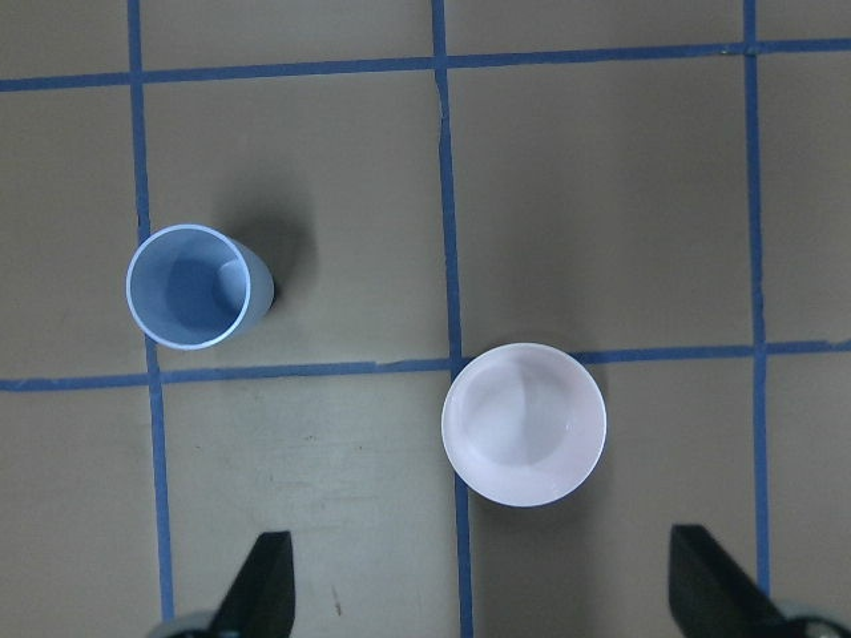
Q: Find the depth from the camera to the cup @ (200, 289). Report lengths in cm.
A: 46.8 centimeters.
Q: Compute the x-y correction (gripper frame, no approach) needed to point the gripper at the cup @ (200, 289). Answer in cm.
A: 18.8 centimeters to the left and 4.7 centimeters up.
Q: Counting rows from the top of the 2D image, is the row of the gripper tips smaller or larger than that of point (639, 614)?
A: Smaller.
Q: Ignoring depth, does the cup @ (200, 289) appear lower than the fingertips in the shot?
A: No.
